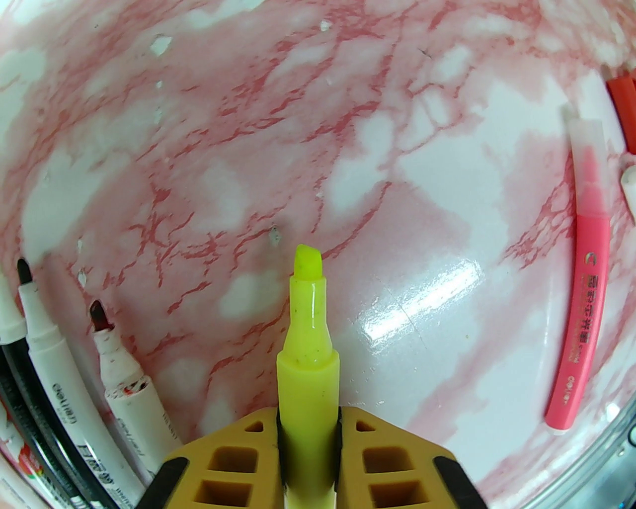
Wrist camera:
**Filling the blank in 'the yellow highlighter at (307,357) is to the ___ of the pink highlighter at (587,318)', which word makes it true, right or left?**
left

**Which side of the yellow highlighter at (307,357), left or right, should a spoon go if it must sit between the yellow highlighter at (307,357) and the pink highlighter at (587,318) in the picture?**
right

